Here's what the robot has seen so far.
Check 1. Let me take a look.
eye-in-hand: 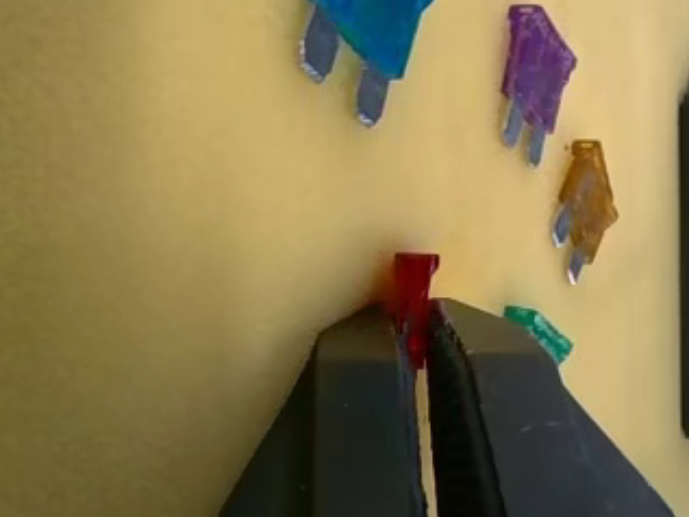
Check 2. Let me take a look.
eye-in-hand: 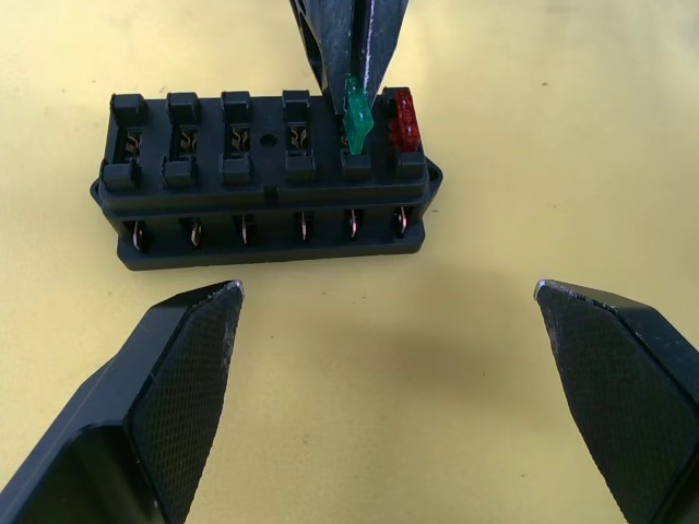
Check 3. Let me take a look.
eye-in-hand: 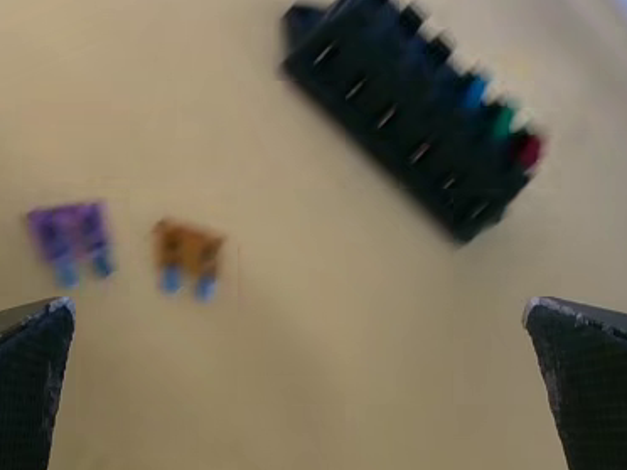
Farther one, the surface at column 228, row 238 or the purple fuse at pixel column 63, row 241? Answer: the surface at column 228, row 238
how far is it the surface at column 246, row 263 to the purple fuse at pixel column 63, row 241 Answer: approximately 2.1 inches
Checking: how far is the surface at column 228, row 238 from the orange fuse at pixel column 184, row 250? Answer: approximately 0.6 inches
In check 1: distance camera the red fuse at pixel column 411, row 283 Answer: approximately 4.0 inches
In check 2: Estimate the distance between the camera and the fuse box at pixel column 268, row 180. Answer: approximately 4.8 inches
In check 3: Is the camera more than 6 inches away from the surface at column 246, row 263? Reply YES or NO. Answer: YES
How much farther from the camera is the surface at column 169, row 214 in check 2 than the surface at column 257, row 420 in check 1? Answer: 1.5 inches
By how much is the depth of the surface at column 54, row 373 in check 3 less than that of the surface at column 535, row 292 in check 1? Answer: 2.4 inches
